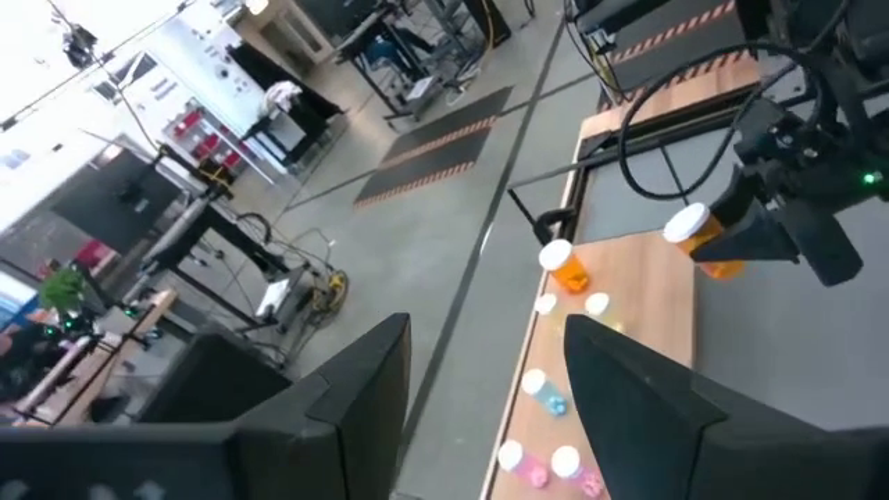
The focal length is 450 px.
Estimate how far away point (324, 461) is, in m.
0.054
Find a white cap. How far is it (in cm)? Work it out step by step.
Pixel: (686, 222)
Opposite edges: (669, 240), (705, 204)
Apparent span = √((705 - 669)² + (240 - 204)²) = 51 px
True span ≈ 4.6 cm
Depth = focal length · true span / apparent span = 450 · 4.6 / 51 = 40.6 cm
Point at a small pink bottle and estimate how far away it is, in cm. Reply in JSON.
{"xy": [520, 464], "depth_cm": 43.1}
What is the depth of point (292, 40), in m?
5.191
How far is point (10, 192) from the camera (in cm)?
380.5
